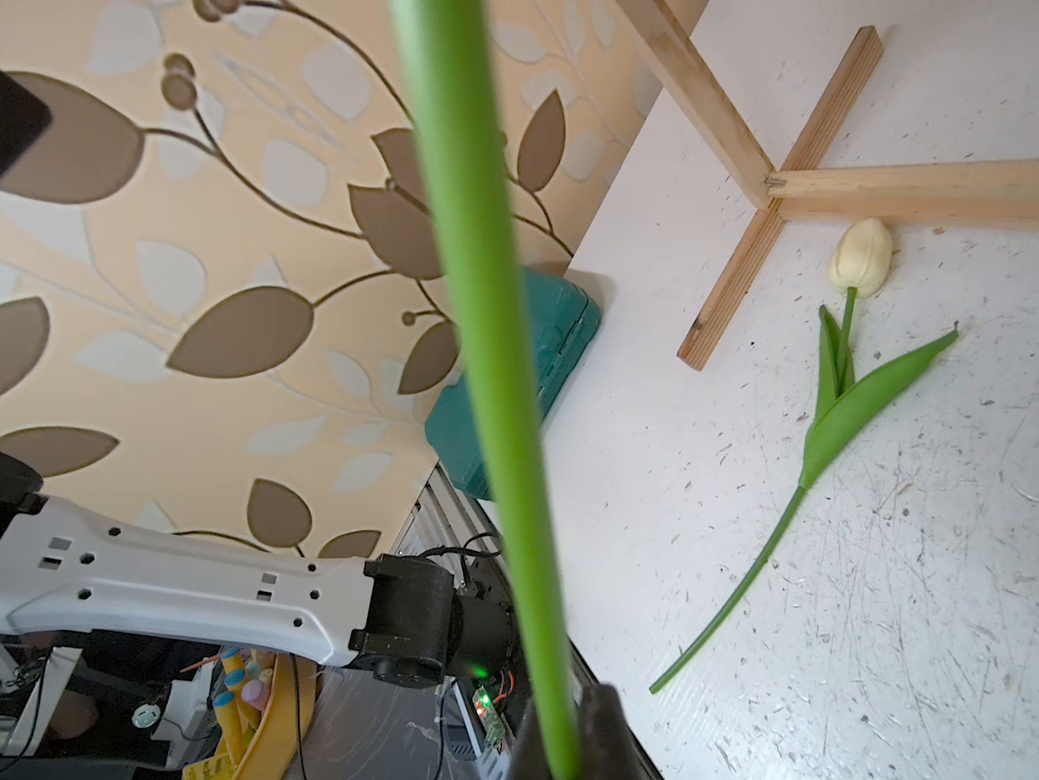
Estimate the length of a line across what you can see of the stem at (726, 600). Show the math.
True size ≈ 15.3 cm
Edges: (663, 687), (806, 493)
Size in pixels = sqrt((806 - 663)^2 + (687 - 493)^2) = 241 px
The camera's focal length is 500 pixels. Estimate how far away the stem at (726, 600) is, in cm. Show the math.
Distance from the camera = focal length * true size / size in pixels = 500 * 15.3 / 241 = 31.7 cm
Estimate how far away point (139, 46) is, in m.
0.433
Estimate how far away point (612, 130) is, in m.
0.660
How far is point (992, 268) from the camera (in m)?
0.278
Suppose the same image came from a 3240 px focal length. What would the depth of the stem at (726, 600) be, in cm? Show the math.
Distance from the camera = focal length * true size / size in pixels = 3240 * 15.3 / 241 = 205.7 cm
